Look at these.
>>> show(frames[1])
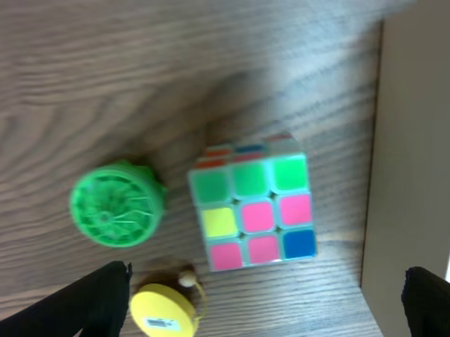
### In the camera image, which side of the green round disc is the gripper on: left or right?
right

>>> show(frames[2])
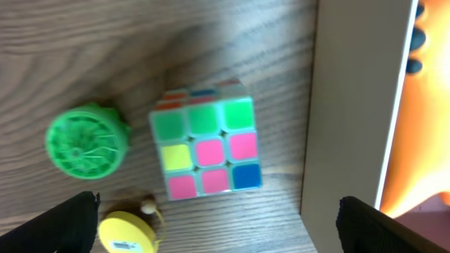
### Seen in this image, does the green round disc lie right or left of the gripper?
left

